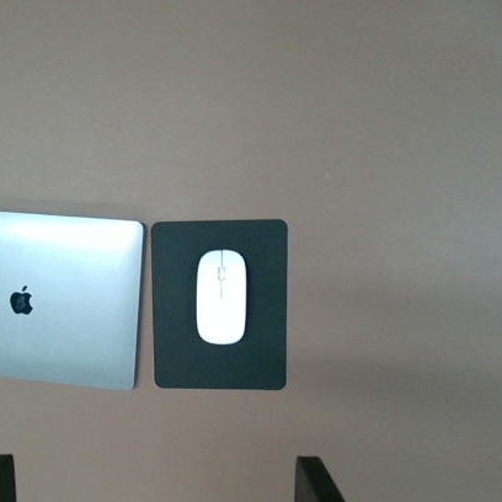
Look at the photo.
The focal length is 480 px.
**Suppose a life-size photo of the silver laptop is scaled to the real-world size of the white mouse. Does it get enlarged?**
No

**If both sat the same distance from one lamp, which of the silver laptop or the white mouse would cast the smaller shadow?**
The white mouse

